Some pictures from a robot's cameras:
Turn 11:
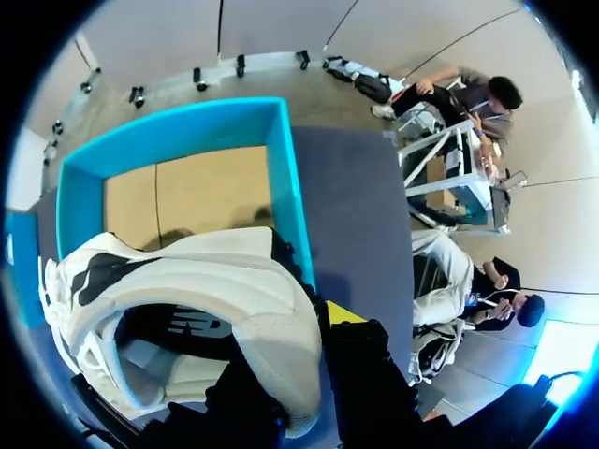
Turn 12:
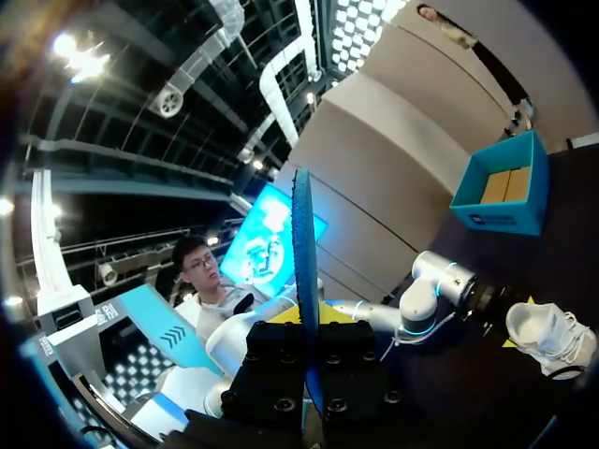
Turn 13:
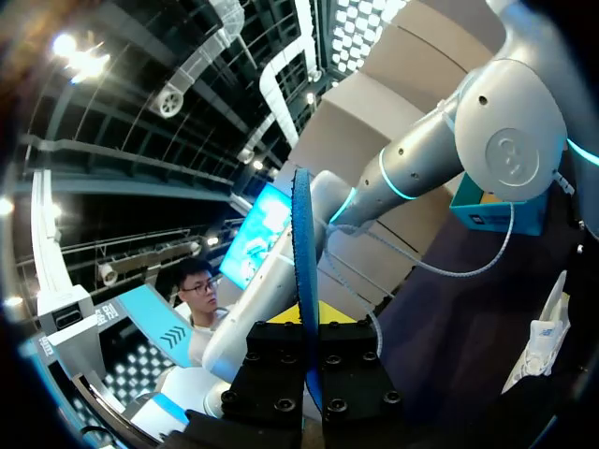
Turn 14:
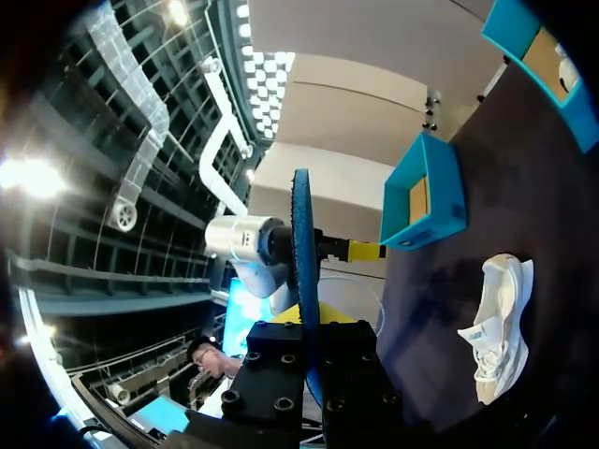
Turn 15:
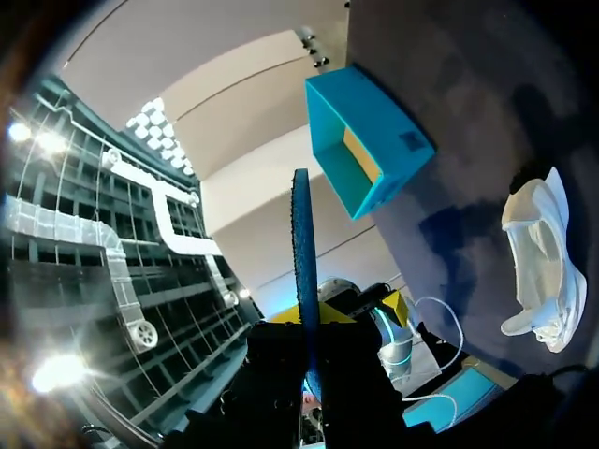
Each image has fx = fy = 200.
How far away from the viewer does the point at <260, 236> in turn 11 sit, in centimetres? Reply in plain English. Its depth is about 12.2 cm.
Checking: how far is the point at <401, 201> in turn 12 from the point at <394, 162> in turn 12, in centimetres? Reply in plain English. That's roughly 38.8 cm.
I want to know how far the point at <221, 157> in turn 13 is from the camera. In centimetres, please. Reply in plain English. It's 695.7 cm away.
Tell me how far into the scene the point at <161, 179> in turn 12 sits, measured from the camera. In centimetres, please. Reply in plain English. Approximately 478.9 cm.
